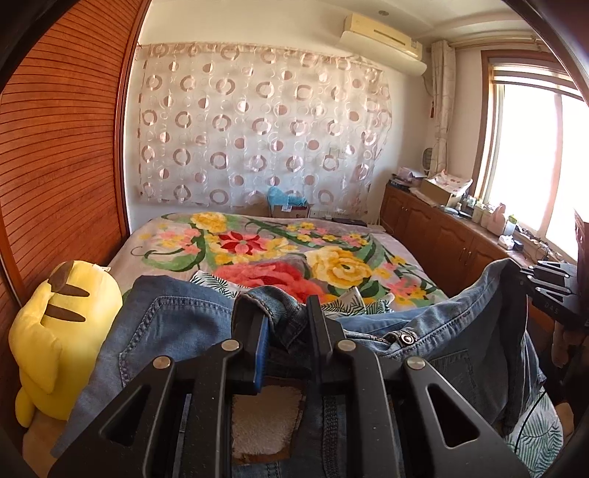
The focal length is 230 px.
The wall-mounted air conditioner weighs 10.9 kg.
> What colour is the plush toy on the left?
The plush toy is yellow, with brown stripes.
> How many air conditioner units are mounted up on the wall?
There is one air conditioner unit on the wall.
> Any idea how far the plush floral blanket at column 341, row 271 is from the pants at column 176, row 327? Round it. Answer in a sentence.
The distance of the plush floral blanket at column 341, row 271 from the pants at column 176, row 327 is about 0.76 meters.
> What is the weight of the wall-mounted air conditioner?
10.9 kg
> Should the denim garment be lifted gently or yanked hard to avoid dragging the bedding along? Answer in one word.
Gently
